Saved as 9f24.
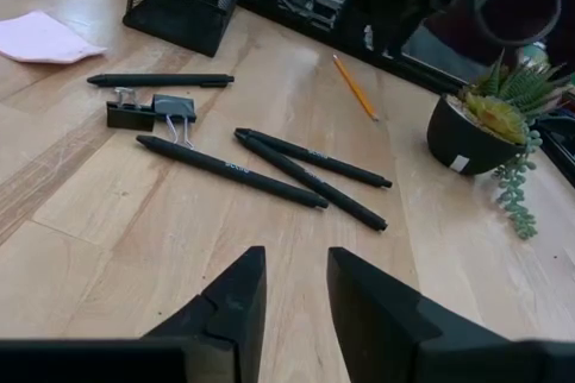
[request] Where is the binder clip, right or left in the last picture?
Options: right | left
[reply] left
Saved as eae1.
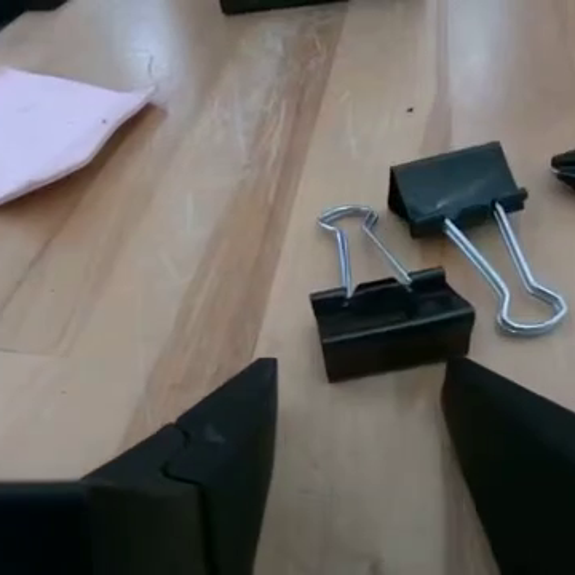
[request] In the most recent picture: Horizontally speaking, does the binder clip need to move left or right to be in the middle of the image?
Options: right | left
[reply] left
